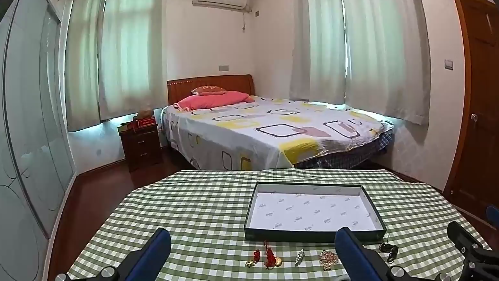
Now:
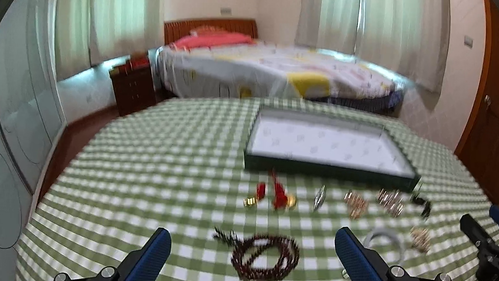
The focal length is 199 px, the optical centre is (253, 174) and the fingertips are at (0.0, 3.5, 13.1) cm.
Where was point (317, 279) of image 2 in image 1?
out of view
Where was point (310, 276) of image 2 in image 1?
out of view
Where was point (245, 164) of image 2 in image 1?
[245, 235]
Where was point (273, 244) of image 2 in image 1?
out of view
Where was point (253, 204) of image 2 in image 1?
[252, 265]
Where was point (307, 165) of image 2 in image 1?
[292, 234]
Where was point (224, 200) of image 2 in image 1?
[231, 262]
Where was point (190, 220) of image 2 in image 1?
[208, 277]
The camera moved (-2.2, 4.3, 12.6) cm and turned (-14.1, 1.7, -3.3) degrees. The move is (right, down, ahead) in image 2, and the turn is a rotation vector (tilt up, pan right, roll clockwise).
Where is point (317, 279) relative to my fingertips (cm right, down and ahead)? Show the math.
Same point in image 1: out of view, so can't triangulate
Depth by eye ≈ 18.9 cm
Right of the camera ≈ 7.0 cm
Down from the camera ≈ 11.5 cm
Offset = (right, down, depth) − fingertips = (7.0, 11.5, 18.9) − (0.0, 3.5, 13.1) = (7.0, 8.0, 5.8) cm
Would closing now pinch that exact spot? no
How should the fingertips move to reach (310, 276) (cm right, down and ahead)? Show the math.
Same point in image 1: out of view, so can't triangulate
Depth by eye ≈ 19.2 cm
Right of the camera ≈ 6.2 cm
Down from the camera ≈ 11.2 cm
Offset = (right, down, depth) − fingertips = (6.2, 11.2, 19.2) − (0.0, 3.5, 13.1) = (6.2, 7.7, 6.1) cm
Would closing now pinch that exact spot? no
